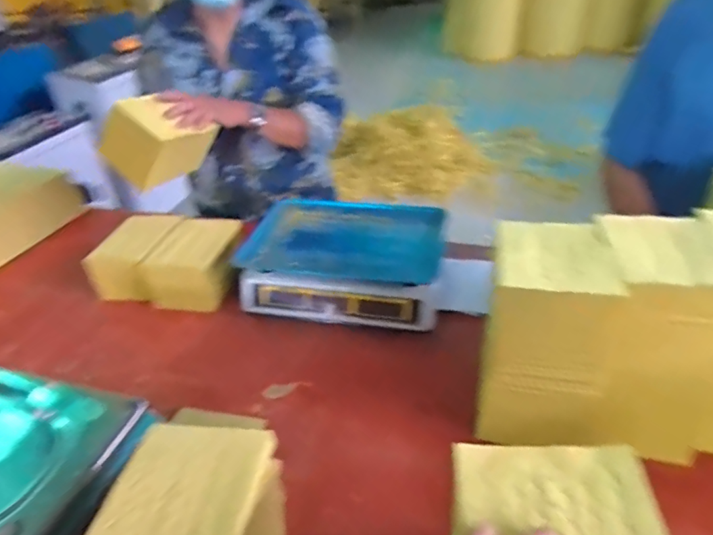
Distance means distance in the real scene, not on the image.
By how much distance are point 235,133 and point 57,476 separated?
2.720 ft

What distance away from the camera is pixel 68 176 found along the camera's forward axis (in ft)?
4.11

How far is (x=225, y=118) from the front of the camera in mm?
1038

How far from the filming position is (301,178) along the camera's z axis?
1.22 metres

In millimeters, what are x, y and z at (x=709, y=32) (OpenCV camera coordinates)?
(539, -359, 751)

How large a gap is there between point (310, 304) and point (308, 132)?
1.601 feet

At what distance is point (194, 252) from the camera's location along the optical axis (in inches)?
33.26

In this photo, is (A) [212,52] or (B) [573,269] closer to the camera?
(B) [573,269]

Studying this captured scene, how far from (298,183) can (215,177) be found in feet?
0.67

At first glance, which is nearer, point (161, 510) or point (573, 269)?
point (161, 510)

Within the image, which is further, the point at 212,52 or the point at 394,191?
the point at 394,191

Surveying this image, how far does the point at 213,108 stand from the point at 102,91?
1.44 meters

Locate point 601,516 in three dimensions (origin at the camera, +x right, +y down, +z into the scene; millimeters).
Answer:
(152, 154, 304)

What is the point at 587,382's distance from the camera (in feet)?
1.71

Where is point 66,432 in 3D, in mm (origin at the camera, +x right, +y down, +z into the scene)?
(-306, 174, 507)

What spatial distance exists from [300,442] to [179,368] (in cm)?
24.6

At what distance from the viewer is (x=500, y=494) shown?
324mm

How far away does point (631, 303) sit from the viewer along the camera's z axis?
0.48 m

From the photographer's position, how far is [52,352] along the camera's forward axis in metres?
0.77

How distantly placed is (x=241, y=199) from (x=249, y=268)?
1.513 ft

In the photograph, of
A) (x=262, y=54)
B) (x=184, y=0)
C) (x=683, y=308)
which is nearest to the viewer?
(x=683, y=308)

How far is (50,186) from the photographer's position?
1203mm

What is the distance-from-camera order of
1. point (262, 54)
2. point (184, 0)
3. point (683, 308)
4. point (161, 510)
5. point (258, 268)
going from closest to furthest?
point (161, 510) → point (683, 308) → point (258, 268) → point (184, 0) → point (262, 54)
